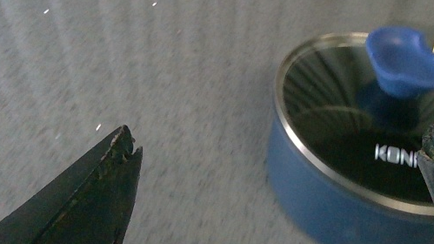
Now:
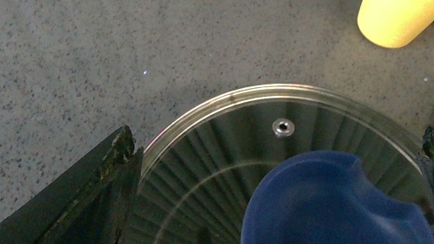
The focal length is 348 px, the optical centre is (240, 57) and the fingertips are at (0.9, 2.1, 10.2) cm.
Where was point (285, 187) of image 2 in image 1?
[380, 39]
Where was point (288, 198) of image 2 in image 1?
[386, 44]
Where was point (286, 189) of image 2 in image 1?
[381, 39]
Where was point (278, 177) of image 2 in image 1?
[375, 33]
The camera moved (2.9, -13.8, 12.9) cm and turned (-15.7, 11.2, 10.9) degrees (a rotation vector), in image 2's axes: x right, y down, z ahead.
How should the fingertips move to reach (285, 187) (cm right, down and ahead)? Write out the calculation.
Match in image 1: (380, 39)
Lens distortion: small
Corrected for the turn = (380, 39) rotated by (15.7, -11.2, -10.9) degrees = (297, -77)
Disparity in y = -77 - 187 = -264 px
Pixels from centre = -77 - 57 = -134 px
Depth = (focal length × move down - pixels from centre × move ahead) / disparity = (348 × (-13.8) - (-134) × 12.9) / (-264) = (-4802.4 - (-1728.6)) / (-264) = -3073.8 / (-264) = 11.6 cm
Right of the camera = (x - centre x) × depth / focal length = (285 - 240) × 11.6 / 348 = 1.5 cm
Down from the camera = (y - centre y) × depth / focal length = (187 - 57) × 11.6 / 348 = 4.3 cm
Offset = (right, down, depth) - fingertips = (1.5, 4.3, 11.6) - (0.9, 2.1, 10.2) = (0.6, 2.2, 1.4) cm
Would closing now pinch that exact spot? no
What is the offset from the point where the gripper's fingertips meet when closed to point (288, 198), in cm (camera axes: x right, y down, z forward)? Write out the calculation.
Match in image 1: (386, 44)
Lens distortion: small
Corrected for the turn = (386, 44) rotated by (15.7, -11.2, -10.9) degrees = (303, -73)
Disparity in y = -73 - 198 = -271 px
Pixels from centre = -73 - 57 = -130 px
Depth = (focal length × move down - pixels from centre × move ahead) / disparity = (348 × (-13.8) - (-130) × 12.9) / (-271) = (-4802.4 - (-1677)) / (-271) = -3125.4 / (-271) = 11.5 cm
Right of the camera = (x - centre x) × depth / focal length = (288 - 240) × 11.5 / 348 = 1.6 cm
Down from the camera = (y - centre y) × depth / focal length = (198 - 57) × 11.5 / 348 = 4.7 cm
Offset = (right, down, depth) - fingertips = (1.6, 4.7, 11.5) - (0.9, 2.1, 10.2) = (0.7, 2.6, 1.3) cm
Would closing now pinch that exact spot? no
